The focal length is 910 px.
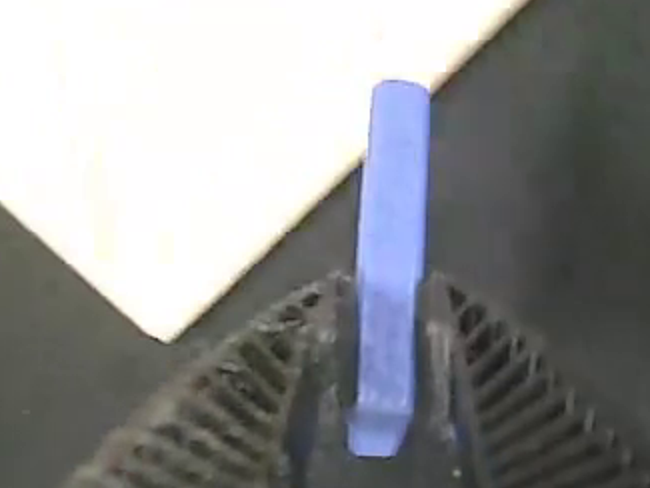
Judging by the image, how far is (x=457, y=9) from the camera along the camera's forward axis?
185 millimetres

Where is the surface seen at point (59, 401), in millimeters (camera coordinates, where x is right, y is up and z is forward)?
(-59, -35, 217)

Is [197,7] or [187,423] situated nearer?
[187,423]

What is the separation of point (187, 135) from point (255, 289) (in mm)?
38

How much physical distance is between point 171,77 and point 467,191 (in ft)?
0.223

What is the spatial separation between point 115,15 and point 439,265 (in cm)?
8.7

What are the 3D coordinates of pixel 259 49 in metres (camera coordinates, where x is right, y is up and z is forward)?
(-0.014, 0.041, 0.191)

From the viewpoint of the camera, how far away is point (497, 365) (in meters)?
0.114

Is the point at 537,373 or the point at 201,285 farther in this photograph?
the point at 201,285

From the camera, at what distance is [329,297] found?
12.7 centimetres

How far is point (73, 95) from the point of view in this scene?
195 millimetres

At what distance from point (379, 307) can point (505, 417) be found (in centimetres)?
3.6

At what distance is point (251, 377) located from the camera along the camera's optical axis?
4.33 inches

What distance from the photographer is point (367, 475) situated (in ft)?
0.725

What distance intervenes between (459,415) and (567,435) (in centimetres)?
1.3

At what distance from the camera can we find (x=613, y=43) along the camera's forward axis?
190 millimetres

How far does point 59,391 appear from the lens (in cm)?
21.6

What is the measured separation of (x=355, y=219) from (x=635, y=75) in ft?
0.229

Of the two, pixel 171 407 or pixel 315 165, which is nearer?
pixel 171 407

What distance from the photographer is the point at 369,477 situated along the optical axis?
0.221m

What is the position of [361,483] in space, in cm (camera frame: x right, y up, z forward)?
(0.9, -5.7, 22.2)
